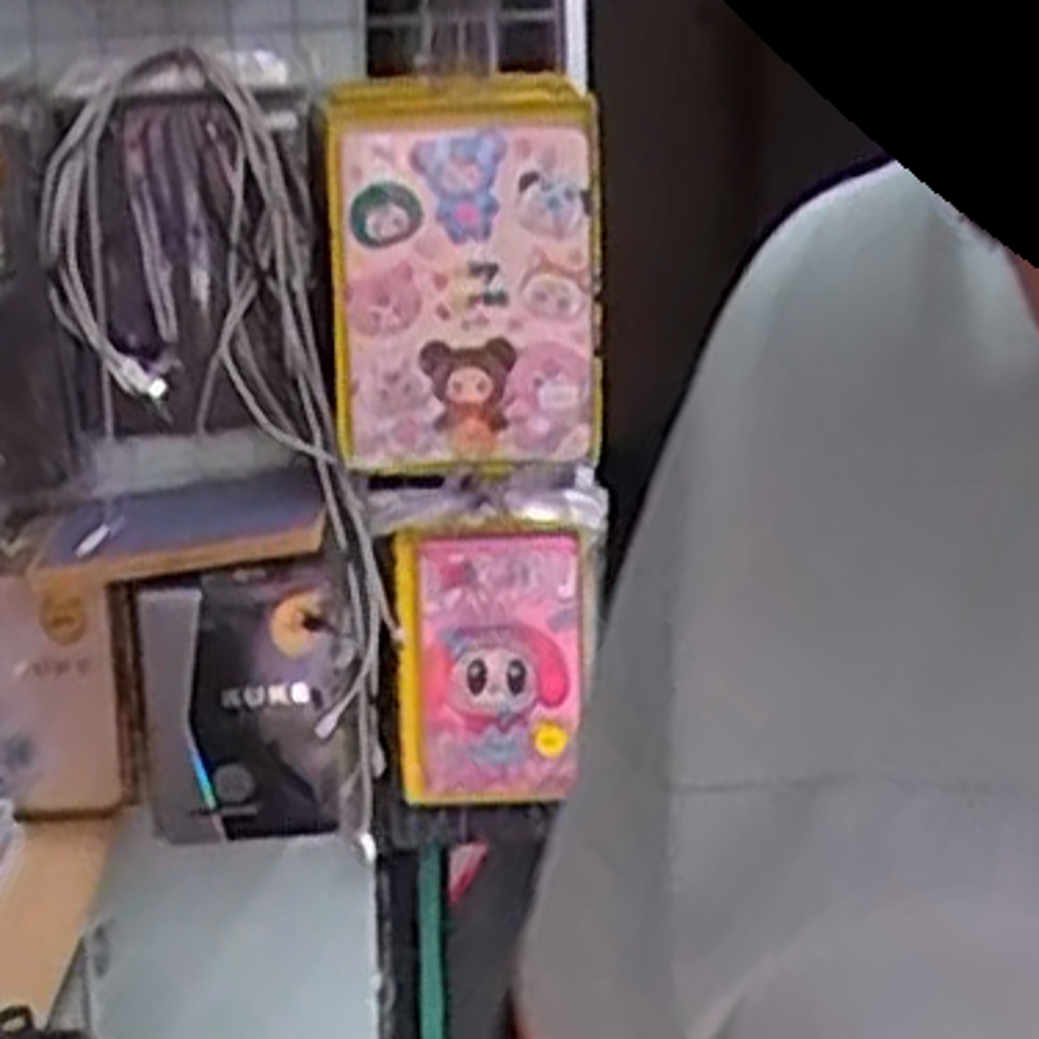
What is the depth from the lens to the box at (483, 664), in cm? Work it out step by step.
Edges: (494, 519), (494, 806)
True size across the view ≈ 23.1 cm
Apparent size = 806 − 519 = 287 px
Focal length ≈ 1760 px
Depth = focal length × true size ÷ apparent size = 1760 × 23.1 ÷ 287 = 141.7 cm
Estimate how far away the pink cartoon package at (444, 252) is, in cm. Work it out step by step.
Edges: (460, 75), (460, 469)
True size across the view ≈ 29.0 cm
Apparent size = 469 − 75 = 394 px
Depth = focal length × true size ÷ apparent size = 1760 × 29.0 ÷ 394 = 129.5 cm
